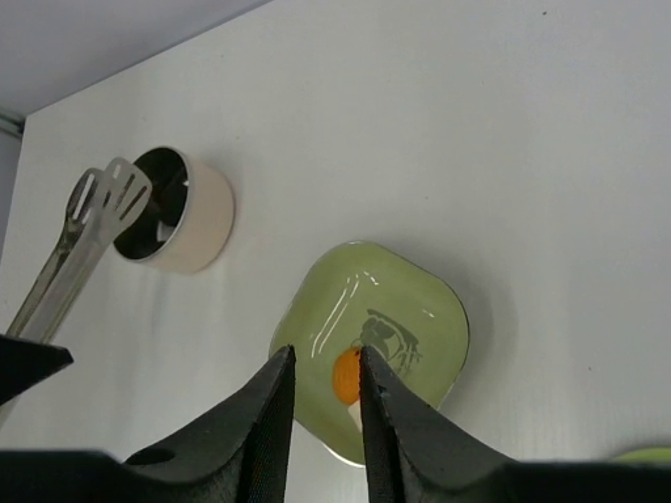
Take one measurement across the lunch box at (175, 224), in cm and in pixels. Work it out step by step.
Physical size ≈ 10.7 cm
Edges: (164, 270), (192, 158)
Size in the image = √((192 - 164)² + (270 - 158)²) = 115 px
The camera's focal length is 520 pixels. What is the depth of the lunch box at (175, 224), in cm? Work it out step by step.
Distance = focal length · physical size / size in the image = 520 · 10.7 / 115 = 48.4 cm
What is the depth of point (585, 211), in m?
0.341
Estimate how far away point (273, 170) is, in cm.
49.8
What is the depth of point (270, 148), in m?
0.506
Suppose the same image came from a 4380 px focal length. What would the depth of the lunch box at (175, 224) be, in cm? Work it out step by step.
Distance = focal length · physical size / size in the image = 4380 · 10.7 / 115 = 407.5 cm
